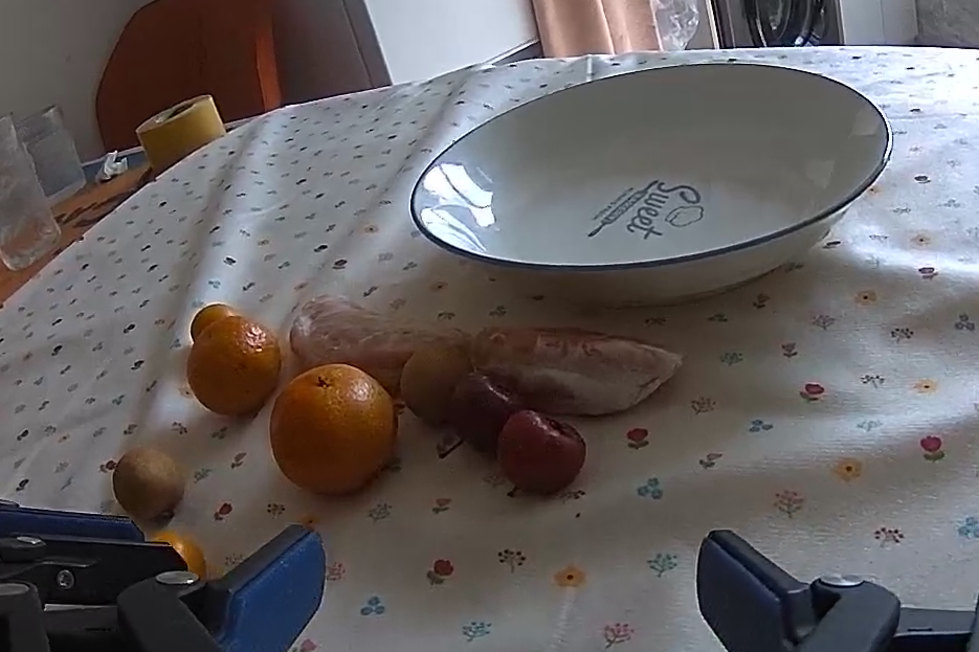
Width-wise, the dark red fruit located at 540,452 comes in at 26 millimetres.
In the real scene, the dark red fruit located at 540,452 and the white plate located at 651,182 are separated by 193 millimetres, point to point.
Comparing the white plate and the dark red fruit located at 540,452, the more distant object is the white plate.
